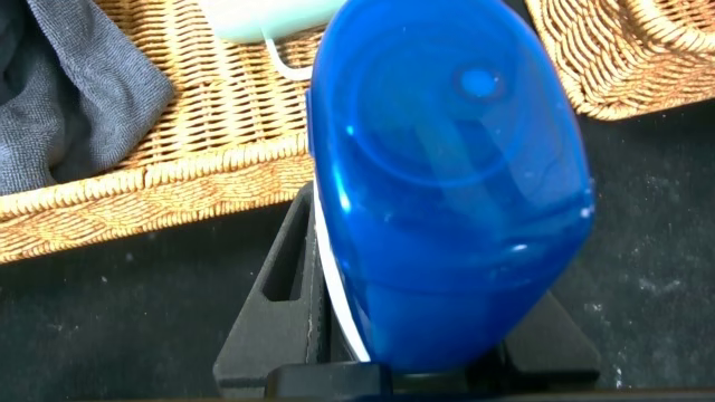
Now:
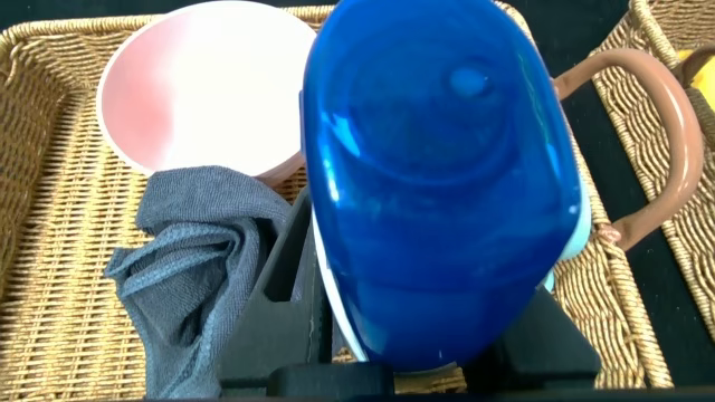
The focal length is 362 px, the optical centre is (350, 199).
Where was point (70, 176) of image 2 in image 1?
out of view
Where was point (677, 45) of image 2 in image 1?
out of view
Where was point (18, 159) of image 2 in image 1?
out of view
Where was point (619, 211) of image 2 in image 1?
out of view
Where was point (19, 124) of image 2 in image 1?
out of view
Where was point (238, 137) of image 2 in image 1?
out of view
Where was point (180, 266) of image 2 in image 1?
out of view
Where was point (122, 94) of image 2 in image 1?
out of view
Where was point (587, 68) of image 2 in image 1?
out of view
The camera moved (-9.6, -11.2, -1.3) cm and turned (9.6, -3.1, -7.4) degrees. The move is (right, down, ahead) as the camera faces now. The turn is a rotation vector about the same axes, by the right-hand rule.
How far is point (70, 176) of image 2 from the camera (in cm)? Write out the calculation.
Match in image 1: out of view, so can't triangulate
Depth: about 28.5 cm
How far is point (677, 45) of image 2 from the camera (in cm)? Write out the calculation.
Match in image 1: out of view, so can't triangulate
Depth: about 33.8 cm
